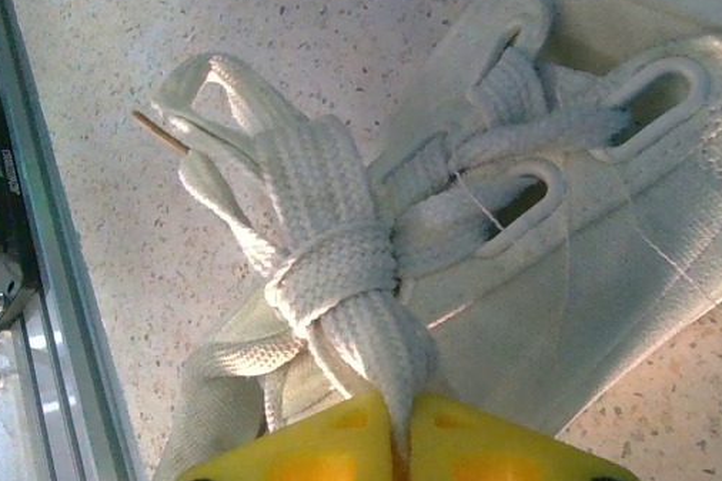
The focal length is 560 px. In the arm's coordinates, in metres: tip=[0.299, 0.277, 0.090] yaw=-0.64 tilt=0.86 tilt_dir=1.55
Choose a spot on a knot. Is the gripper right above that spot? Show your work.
Knot: pixel (337, 266)
Spot straight below the gripper: (558, 381)
Offset right in the picture ≈ -0.008 m
Offset up in the picture ≈ 0.026 m
Picture right, in the arm's axes = (cos(yaw), sin(yaw)) = (cos(-0.64), sin(-0.64)) = (0.802, -0.597)
Picture up, in the arm's axes = (-sin(yaw), cos(yaw)) = (0.597, 0.802)
Move = offset right × picture right + offset up × picture up = -0.008 × (0.802, -0.597) + 0.026 × (0.597, 0.802) = (0.009, 0.026) m
Goal = tip + move = (0.299, 0.277) + (0.009, 0.026) = (0.308, 0.303) m
Distance to move = √(0.009² + 0.026²) = 0.028 m
Lined up (within 0.02 m)? 0.028 ≥ 0.02, so no
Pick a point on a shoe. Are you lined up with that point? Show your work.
Shoe: pixel (691, 164)
Spot straight below the gripper: (558, 381)
Offset right in the picture ≈ 0.044 m
Offset up in the picture ≈ 0.044 m
Picture right, in the arm's axes = (cos(yaw), sin(yaw)) = (cos(-0.64), sin(-0.64)) = (0.802, -0.597)
Picture up, in the arm's axes = (-sin(yaw), cos(yaw)) = (0.597, 0.802)
Move = offset right × picture right + offset up × picture up = 0.044 × (0.802, -0.597) + 0.044 × (0.597, 0.802) = (0.062, 0.009) m
Goal = tip + move = (0.299, 0.277) + (0.062, 0.009) = (0.361, 0.286) m
Distance to move = √(0.062² + 0.009²) = 0.063 m
Lined up (within 0.02 m)? 0.063 ≥ 0.02, so no
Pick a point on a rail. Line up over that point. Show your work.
Rail: pixel (52, 207)
Spot straight below the gripper: (558, 381)
Offset right in the picture ≈ -0.328 m
Offset up in the picture ≈ 0.095 m
Picture right, in the arm's axes = (cos(yaw), sin(yaw)) = (cos(-0.64), sin(-0.64)) = (0.802, -0.597)
Picture up, in the arm's axes = (-sin(yaw), cos(yaw)) = (0.597, 0.802)
Move = offset right × picture right + offset up × picture up = -0.328 × (0.802, -0.597) + 0.095 × (0.597, 0.802) = (-0.206, 0.272) m
Goal = tip + move = (0.299, 0.277) + (-0.206, 0.272) = (0.093, 0.549) m
Distance to move = √((-0.206)² + 0.272²) = 0.341 m
Lined up before the move (within 0.02 m)? 0.341 ≥ 0.02, so no
